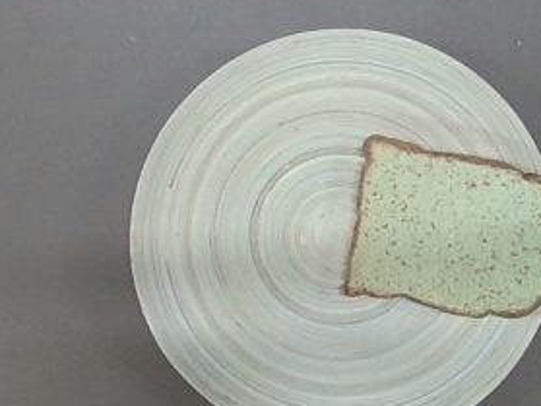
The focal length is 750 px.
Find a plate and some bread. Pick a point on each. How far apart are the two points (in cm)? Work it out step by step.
Plate: pixel (247, 189), depth: about 54.8 cm
Bread: pixel (462, 234), depth: about 51.2 cm
Offset in the image plane: about 15.0 cm
Depth offset = 54.8 - 51.2 = 3.6 cm
Total distance = sqrt(offset in the image plane^2 + depth offset^2) = sqrt(15.0^2 + 3.6^2) = 15.4 cm
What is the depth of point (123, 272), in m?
0.574
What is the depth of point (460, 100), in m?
0.512
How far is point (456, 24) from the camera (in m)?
0.541
